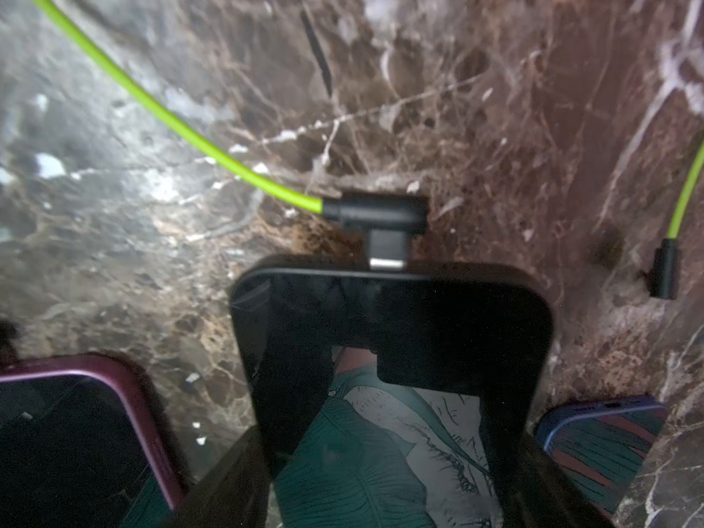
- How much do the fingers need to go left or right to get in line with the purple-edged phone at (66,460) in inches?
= 4.2 left
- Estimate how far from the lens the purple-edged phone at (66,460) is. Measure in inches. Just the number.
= 3.9
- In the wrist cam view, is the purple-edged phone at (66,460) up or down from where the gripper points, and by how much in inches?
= 0.4 down
